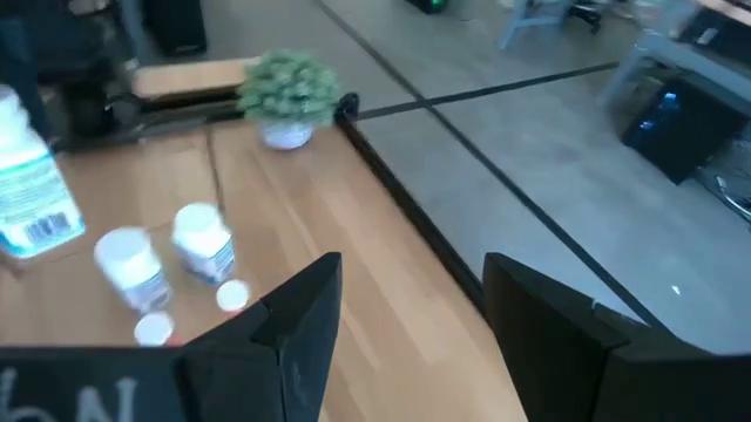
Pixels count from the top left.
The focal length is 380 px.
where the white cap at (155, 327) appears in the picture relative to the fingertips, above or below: below
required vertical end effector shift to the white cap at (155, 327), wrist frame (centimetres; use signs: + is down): +14.2
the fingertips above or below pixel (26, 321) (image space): above
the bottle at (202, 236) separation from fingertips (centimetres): 29.6
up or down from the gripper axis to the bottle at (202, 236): down
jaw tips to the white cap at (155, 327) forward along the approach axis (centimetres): 15.5
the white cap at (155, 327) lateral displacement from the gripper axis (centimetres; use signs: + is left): +19.0
